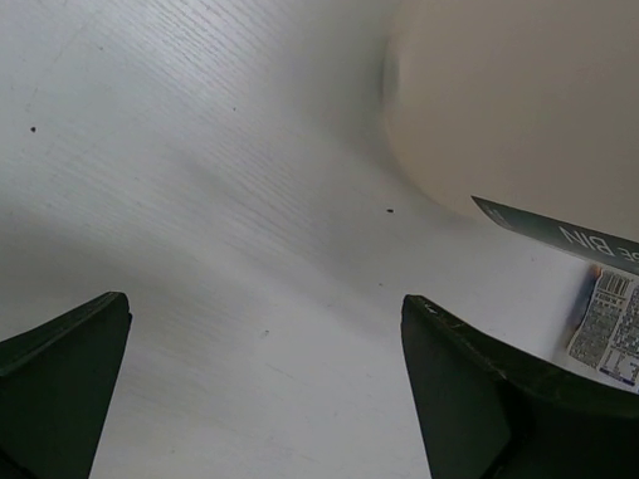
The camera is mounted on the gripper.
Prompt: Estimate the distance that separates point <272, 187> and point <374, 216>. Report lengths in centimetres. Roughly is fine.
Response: 6 centimetres

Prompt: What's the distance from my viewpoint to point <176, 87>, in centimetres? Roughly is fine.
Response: 22 centimetres

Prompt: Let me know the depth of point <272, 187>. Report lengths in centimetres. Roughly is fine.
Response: 25 centimetres

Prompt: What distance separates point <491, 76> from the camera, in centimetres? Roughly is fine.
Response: 19 centimetres

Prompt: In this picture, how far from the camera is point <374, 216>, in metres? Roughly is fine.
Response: 0.28 metres

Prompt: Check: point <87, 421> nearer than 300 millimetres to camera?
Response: yes

